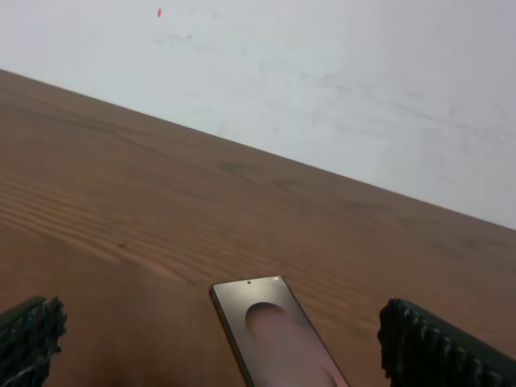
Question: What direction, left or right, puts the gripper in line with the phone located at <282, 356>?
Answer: right

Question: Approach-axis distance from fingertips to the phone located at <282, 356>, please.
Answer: ~116 mm

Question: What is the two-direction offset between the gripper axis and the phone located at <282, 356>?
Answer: 47 mm to the right, 160 mm down

